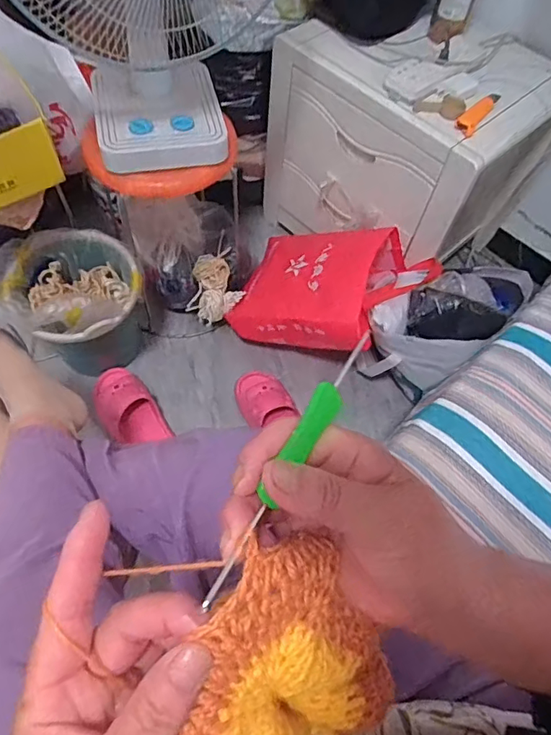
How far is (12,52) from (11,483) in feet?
3.122

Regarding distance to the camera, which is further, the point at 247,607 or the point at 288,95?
the point at 288,95

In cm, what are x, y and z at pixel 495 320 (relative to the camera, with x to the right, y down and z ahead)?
(41.8, -9.0, 95.8)

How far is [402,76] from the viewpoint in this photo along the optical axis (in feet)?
3.222

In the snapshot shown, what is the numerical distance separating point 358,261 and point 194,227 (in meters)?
0.426

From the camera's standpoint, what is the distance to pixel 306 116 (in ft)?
3.733

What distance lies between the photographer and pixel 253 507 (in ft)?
0.684

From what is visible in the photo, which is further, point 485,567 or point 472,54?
point 472,54

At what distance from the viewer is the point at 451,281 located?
1.023m

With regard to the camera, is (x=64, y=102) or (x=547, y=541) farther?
(x=64, y=102)

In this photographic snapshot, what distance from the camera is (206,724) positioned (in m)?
0.199

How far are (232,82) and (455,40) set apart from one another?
0.511 m

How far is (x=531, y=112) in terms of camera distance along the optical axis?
1.021 m

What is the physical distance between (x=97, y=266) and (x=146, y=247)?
0.547 feet

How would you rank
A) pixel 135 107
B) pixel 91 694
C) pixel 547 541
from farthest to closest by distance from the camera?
pixel 135 107, pixel 547 541, pixel 91 694

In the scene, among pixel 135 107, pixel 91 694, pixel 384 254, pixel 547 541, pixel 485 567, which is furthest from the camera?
pixel 384 254

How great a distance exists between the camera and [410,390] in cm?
114.9

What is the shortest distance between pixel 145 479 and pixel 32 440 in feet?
0.681

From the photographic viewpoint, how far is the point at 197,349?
122.2 centimetres

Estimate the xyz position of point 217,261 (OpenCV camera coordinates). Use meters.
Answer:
(-0.134, -0.244, 1.161)

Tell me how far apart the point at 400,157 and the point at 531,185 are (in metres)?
0.518

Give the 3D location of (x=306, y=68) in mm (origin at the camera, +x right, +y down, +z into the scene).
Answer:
(66, -626, 1054)

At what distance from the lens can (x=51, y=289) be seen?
100.8cm
